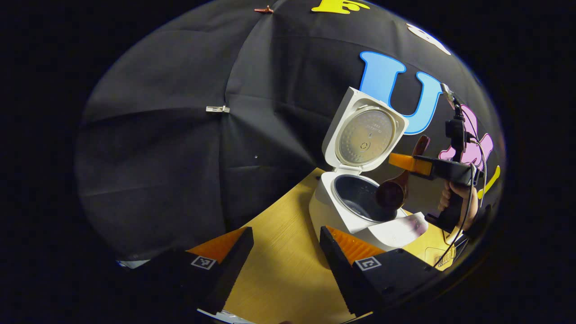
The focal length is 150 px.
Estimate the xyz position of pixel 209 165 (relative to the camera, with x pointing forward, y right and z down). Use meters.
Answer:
(0.539, -0.329, -0.005)

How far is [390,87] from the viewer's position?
316 mm

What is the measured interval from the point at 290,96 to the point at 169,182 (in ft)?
2.045

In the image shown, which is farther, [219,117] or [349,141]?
[219,117]

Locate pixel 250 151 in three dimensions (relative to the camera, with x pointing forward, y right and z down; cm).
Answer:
(65.3, -17.7, -7.7)

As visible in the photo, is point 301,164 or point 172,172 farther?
point 301,164

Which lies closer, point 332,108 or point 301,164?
point 332,108

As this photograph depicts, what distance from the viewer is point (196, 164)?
0.492 metres

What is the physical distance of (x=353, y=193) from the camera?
0.434 m

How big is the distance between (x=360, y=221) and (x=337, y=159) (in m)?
0.206

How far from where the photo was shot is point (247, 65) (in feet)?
1.411

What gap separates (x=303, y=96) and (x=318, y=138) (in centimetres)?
20.6

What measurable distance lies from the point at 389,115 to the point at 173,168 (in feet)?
2.408

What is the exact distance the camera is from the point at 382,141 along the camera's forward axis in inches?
14.29

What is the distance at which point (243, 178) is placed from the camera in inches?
27.49

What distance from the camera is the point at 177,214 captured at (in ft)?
1.567

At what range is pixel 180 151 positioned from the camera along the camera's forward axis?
0.422 m

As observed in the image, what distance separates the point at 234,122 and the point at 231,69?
0.259 metres

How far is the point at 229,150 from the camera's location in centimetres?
59.5

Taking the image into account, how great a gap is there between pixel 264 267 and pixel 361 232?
0.683 ft

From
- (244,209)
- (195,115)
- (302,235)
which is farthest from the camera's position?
(244,209)

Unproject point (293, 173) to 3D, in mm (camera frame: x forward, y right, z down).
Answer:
(777, 25, 46)

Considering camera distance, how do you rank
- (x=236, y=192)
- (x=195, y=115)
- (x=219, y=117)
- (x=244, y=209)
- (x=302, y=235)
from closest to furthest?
(x=302, y=235) < (x=195, y=115) < (x=219, y=117) < (x=236, y=192) < (x=244, y=209)
